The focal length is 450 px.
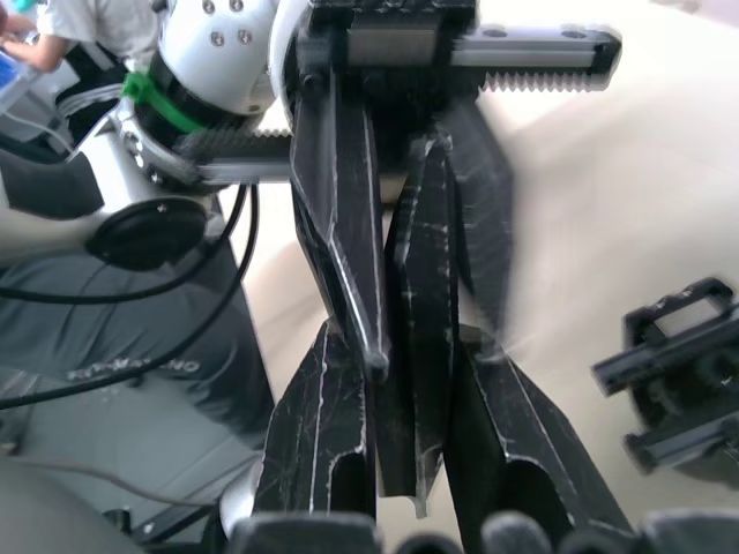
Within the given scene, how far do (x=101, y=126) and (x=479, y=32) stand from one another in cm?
22.4

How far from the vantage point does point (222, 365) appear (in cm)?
67.5

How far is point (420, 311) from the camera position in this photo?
0.225 feet

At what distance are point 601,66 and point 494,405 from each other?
8.7cm

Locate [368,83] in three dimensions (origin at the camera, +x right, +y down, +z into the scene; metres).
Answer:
(-0.001, -0.041, 0.097)

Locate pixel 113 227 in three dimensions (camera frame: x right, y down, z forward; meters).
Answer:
(-0.138, -0.025, 0.240)

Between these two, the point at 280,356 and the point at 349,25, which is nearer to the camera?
the point at 349,25

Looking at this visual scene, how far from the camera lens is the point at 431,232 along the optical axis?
71mm

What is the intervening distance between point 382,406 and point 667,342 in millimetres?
121

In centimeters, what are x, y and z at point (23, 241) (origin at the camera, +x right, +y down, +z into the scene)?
(-17.5, -1.6, 22.5)

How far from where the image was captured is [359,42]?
0.304 ft

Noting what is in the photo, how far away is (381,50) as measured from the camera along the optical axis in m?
0.09

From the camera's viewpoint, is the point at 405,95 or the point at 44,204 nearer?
the point at 405,95

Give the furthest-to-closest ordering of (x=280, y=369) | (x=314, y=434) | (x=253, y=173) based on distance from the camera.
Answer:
(x=280, y=369) → (x=253, y=173) → (x=314, y=434)

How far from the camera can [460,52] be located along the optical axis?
0.10m

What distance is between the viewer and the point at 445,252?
0.232 feet

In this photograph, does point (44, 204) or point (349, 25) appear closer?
point (349, 25)

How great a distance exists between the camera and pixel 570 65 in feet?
0.34

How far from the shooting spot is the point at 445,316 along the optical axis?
0.07 m

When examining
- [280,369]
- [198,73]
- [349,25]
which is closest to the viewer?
[349,25]

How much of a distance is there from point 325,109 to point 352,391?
5.8 cm

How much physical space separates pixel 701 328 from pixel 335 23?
0.469 ft

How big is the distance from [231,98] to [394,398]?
6.80 inches
